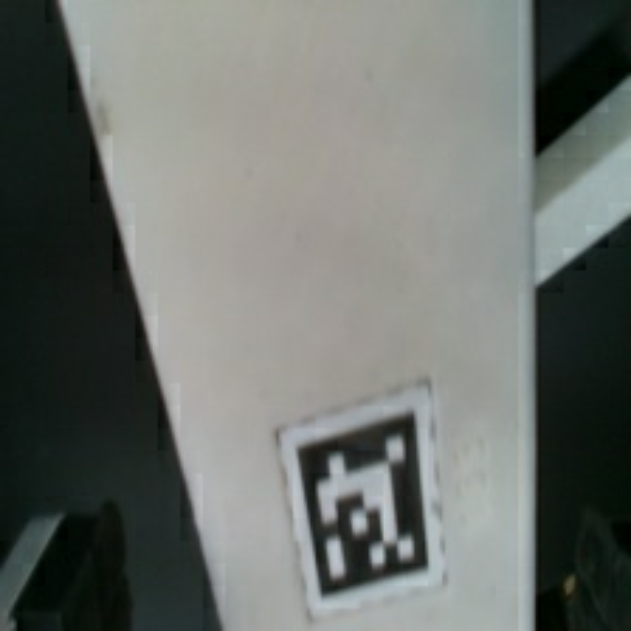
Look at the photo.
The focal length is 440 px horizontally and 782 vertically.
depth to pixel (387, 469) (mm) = 75
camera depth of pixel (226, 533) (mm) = 81
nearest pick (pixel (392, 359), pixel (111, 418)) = pixel (392, 359)
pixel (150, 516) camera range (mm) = 324
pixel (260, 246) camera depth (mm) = 65
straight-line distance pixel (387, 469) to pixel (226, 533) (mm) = 30
